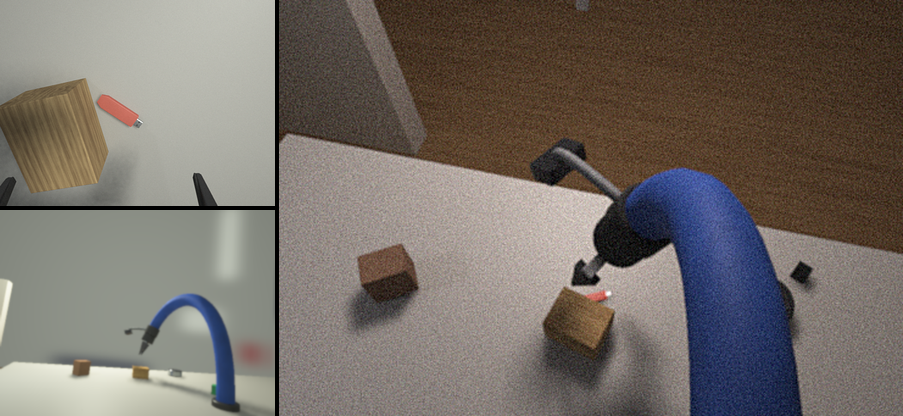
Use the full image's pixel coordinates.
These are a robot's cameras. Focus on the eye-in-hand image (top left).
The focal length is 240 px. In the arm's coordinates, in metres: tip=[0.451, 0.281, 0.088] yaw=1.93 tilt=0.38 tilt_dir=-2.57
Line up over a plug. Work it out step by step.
Plug: pixel (119, 111)
Where the gripper would land: (127, 106)
Gap right in the picture ≈ -0.006 m
Gap up in the picture ≈ -0.003 m
Picture right, in the arm's axes = (cos(yaw), sin(yaw)) = (cos(1.93), sin(1.93)) = (-0.352, 0.936)
Picture up, in the arm's axes = (-sin(yaw), cos(yaw)) = (-0.936, -0.352)
Move = gap right * picture right + gap up * picture up = -0.006 * (-0.352, 0.936) + (-0.003) * (-0.936, -0.352) = (0.005, -0.005) m
Target = tip + move = (0.451, 0.281) + (0.005, -0.005) = (0.456, 0.276) m
Distance to move = sqrt(0.005^2 + (-0.005)^2) = 0.007 m
Already lined up (within 0.02 m)? 0.007 < 0.02, so yes
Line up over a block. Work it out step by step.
Block: pixel (55, 136)
Where the gripper would land: (127, 106)
Gap right in the picture ≈ -0.051 m
Gap up in the picture ≈ -0.007 m
Picture right, in the arm's axes = (cos(yaw), sin(yaw)) = (cos(1.93), sin(1.93)) = (-0.352, 0.936)
Picture up, in the arm's axes = (-sin(yaw), cos(yaw)) = (-0.936, -0.352)
Move = gap right * picture right + gap up * picture up = -0.051 * (-0.352, 0.936) + (-0.007) * (-0.936, -0.352) = (0.025, -0.045) m
Target = tip + move = (0.451, 0.281) + (0.025, -0.045) = (0.476, 0.236) m
Distance to move = sqrt(0.025^2 + (-0.045)^2) = 0.051 m
Already lined up (within 0.02 m)? 0.051 >= 0.02, so no
